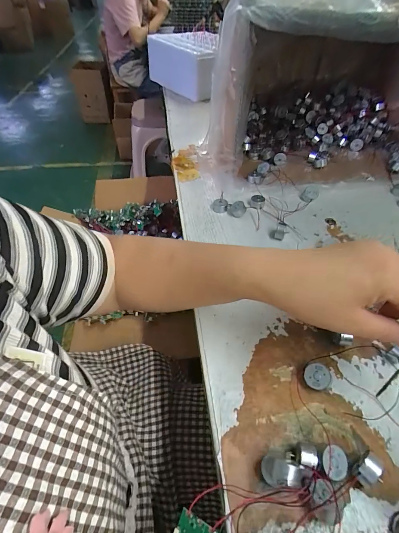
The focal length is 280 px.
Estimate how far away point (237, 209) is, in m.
0.448
